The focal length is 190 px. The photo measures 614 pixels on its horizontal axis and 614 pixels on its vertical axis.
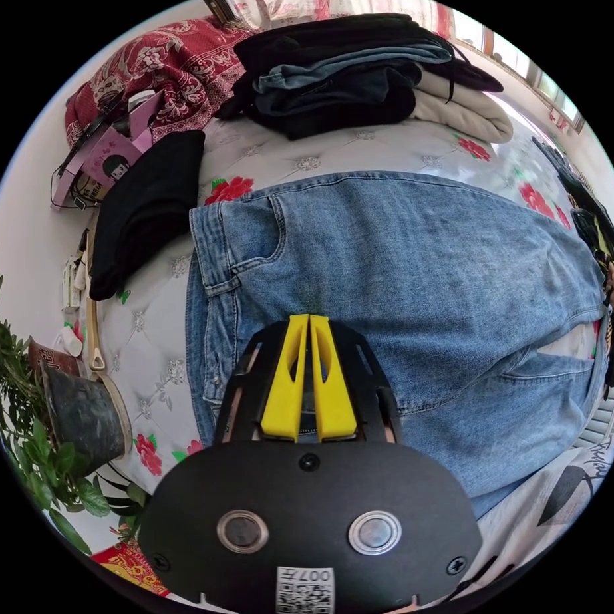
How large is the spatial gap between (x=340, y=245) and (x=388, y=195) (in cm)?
8.7

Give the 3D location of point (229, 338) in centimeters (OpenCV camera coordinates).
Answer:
(-7.5, 3.0, 16.8)

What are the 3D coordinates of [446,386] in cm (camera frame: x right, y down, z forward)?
(12.2, 6.9, 12.7)

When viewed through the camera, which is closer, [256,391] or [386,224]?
[256,391]

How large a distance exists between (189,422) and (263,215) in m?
0.26

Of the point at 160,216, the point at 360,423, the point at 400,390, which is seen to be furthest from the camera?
the point at 160,216

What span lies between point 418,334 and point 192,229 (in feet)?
0.83

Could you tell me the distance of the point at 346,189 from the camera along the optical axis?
7.20 inches

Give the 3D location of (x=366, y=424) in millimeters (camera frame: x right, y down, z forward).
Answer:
(22, 43, 58)

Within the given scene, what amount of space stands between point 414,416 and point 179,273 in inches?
12.50

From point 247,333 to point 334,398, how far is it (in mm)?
119

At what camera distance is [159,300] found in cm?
21.8

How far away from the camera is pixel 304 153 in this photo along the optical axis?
0.23 meters

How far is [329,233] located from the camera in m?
0.17

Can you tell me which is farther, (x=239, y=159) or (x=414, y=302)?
(x=239, y=159)

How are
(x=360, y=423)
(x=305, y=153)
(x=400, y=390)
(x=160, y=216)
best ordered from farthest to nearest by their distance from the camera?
(x=305, y=153), (x=160, y=216), (x=400, y=390), (x=360, y=423)

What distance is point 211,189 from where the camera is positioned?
0.24m

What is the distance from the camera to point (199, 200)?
24.0 centimetres

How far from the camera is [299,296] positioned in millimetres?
165

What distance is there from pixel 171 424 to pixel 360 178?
394mm

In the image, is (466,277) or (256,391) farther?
(466,277)

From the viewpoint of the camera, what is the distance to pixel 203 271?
0.18 meters

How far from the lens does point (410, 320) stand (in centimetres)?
14.2
